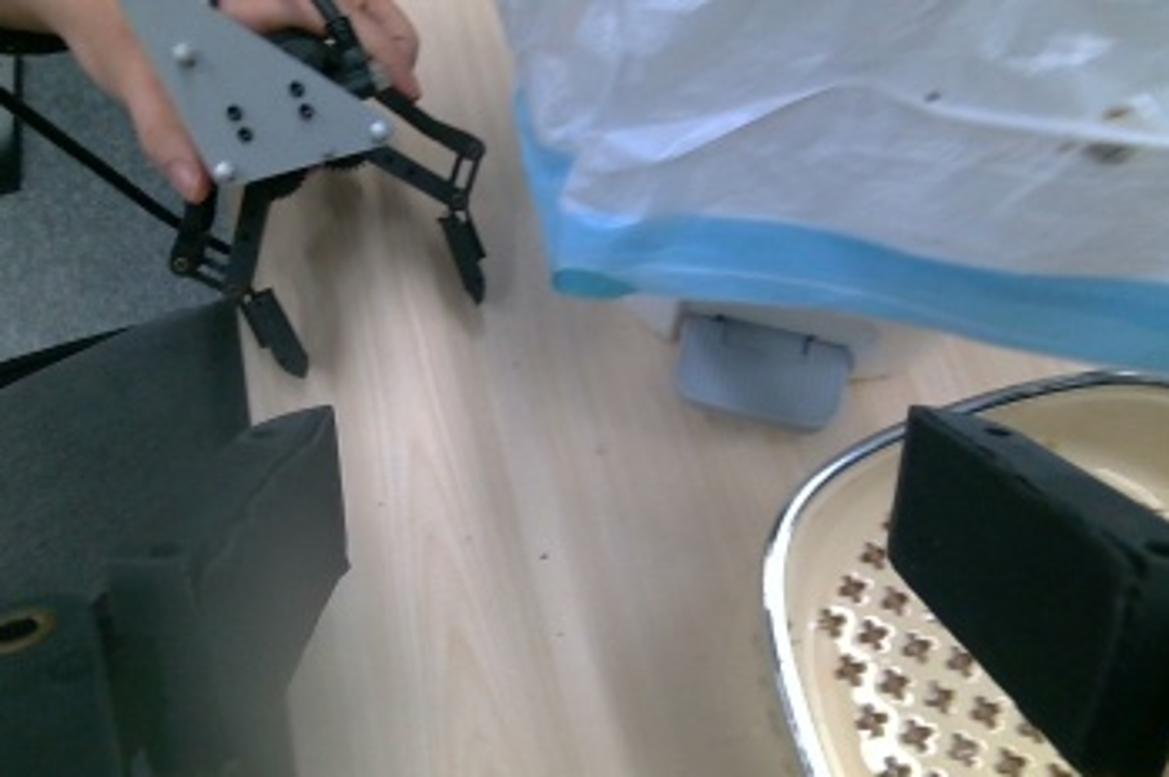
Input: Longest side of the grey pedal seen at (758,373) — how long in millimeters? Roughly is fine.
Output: 65 mm
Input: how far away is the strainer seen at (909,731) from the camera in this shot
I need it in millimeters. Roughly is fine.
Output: 184 mm
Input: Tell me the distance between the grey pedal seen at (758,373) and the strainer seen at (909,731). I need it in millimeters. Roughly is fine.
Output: 148 mm
